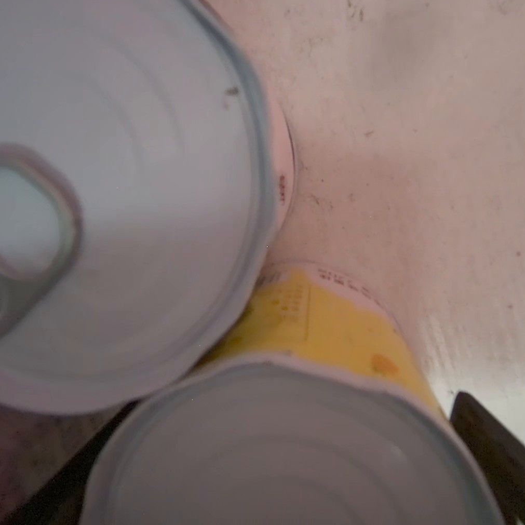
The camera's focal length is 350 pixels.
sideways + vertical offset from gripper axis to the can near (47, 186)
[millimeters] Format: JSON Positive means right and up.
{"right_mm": -39, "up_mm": 66}
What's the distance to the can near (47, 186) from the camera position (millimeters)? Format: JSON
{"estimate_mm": 57}
